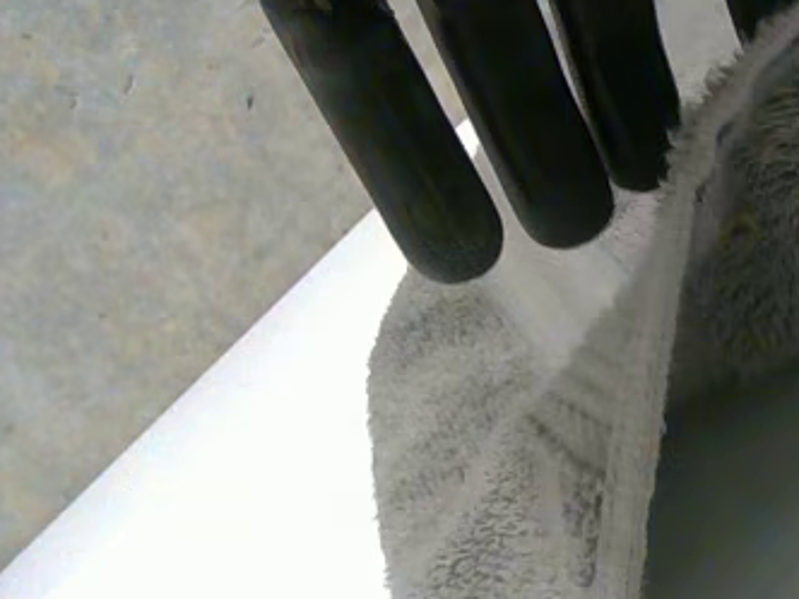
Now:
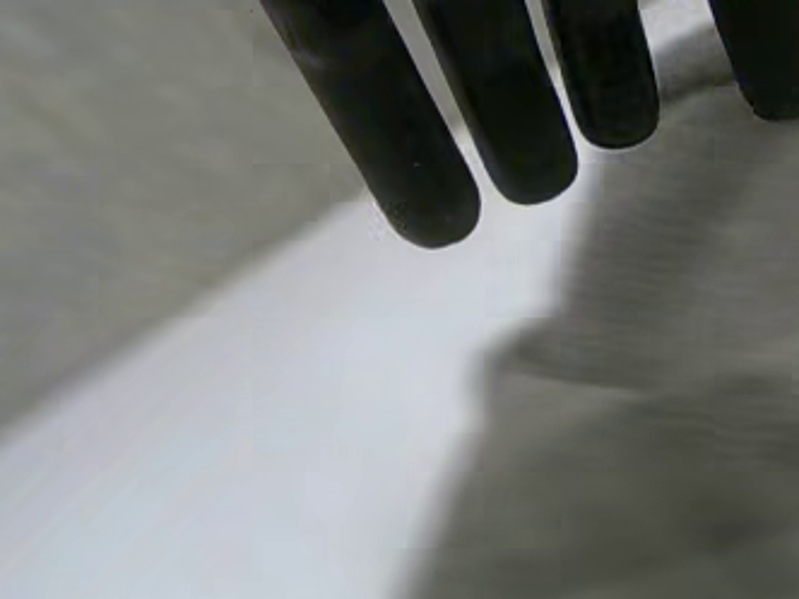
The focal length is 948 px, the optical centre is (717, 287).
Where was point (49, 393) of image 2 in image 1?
[362, 202]
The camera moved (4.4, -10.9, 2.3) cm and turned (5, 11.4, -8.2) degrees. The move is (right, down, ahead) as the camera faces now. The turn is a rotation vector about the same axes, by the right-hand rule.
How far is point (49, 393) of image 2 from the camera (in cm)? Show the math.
Same point in image 1: (362, 202)
Lens distortion: too large to triangulate
Estimated depth ≈ 55.7 cm
